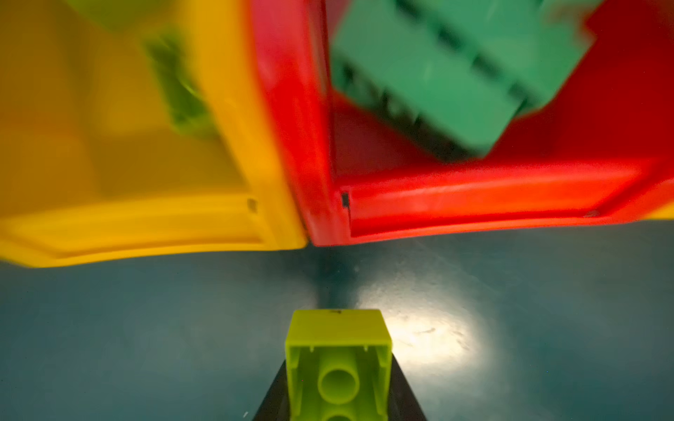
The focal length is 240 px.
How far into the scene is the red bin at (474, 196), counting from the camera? 7.8 cm.
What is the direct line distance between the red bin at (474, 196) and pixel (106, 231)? 13.6 cm.
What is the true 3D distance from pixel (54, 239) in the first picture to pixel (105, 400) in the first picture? 12.3 cm.
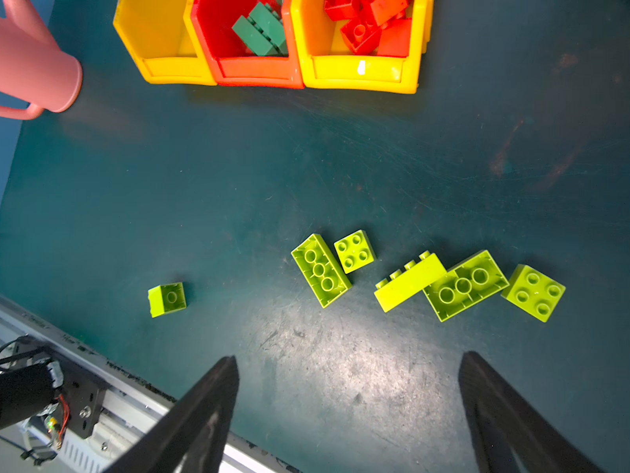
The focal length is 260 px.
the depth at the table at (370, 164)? 28.5 cm.
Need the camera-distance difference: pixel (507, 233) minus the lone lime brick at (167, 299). -10.9 cm.
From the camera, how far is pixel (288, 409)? 29.8 cm.
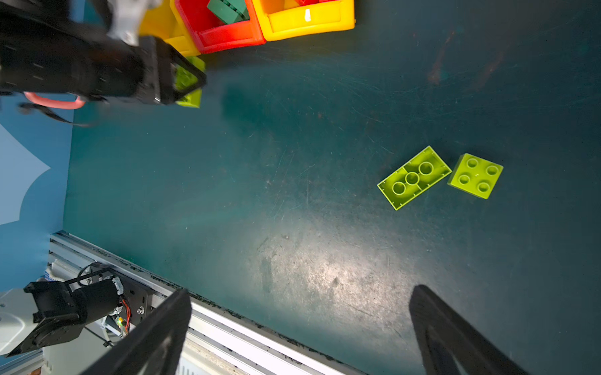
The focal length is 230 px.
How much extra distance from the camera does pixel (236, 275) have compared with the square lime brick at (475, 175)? 12.2 cm.
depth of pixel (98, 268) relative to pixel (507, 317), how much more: 22.8 cm.
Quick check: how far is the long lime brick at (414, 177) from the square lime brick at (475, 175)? 5.2 cm.
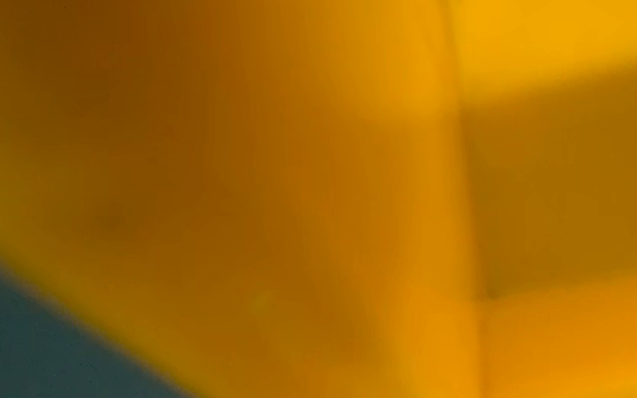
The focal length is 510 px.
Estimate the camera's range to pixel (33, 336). 11.2 cm.
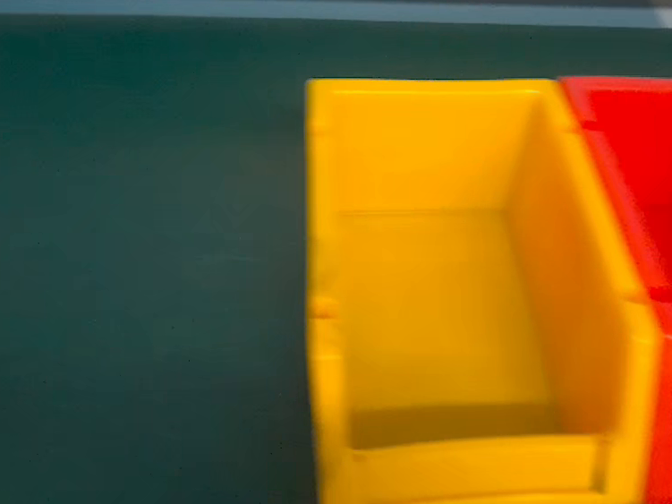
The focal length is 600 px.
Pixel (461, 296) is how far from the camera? 29.8 cm.
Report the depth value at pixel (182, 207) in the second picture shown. 37.3 cm.
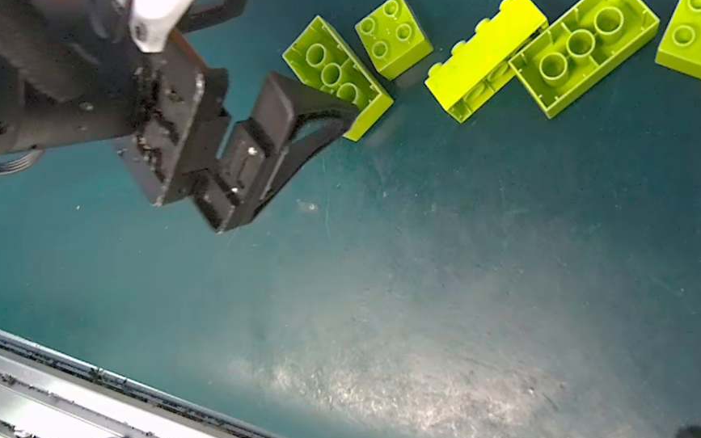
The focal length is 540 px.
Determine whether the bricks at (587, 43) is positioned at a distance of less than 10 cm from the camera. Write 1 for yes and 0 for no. 0
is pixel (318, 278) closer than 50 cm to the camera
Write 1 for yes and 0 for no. 1
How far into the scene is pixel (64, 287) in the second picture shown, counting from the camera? 44.3 cm.
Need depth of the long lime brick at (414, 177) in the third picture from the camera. 24.8 cm.
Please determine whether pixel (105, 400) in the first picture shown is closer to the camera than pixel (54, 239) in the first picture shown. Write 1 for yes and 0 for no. 0
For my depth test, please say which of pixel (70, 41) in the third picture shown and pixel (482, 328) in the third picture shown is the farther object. Pixel (482, 328) in the third picture shown.
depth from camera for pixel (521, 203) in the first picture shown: 8.3 cm.
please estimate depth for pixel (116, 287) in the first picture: 13.6 cm.
